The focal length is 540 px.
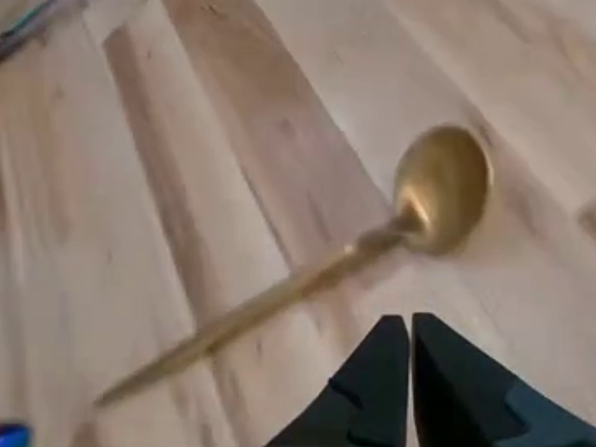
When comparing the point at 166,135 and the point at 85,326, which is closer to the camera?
the point at 85,326

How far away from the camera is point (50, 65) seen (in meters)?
0.348

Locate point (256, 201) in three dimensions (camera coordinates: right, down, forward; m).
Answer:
(-0.016, -0.008, 0.221)

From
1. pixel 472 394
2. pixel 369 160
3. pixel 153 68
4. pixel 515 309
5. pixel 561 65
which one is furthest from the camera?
pixel 153 68

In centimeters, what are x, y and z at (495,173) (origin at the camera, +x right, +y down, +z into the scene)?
(6.5, -1.6, 17.2)

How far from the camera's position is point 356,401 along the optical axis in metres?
0.067

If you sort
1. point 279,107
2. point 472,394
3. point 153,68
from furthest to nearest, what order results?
point 153,68 > point 279,107 > point 472,394

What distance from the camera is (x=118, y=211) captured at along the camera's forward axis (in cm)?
26.3

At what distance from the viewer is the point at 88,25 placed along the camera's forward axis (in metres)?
0.344

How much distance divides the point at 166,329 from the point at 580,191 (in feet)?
0.523

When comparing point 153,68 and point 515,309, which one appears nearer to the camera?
point 515,309

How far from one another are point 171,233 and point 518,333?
5.90 inches

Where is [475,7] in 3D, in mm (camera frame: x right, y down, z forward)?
(67, -82, 201)

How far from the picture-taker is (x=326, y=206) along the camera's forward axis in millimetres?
202

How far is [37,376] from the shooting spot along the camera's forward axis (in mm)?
248

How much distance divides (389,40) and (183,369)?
0.497ft

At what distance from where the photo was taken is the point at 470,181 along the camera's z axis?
0.513ft

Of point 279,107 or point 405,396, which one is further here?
point 279,107

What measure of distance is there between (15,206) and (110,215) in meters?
0.078

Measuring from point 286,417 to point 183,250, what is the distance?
87 millimetres

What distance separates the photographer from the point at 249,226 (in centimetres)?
21.7

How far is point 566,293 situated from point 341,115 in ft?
0.362

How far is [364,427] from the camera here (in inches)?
2.39
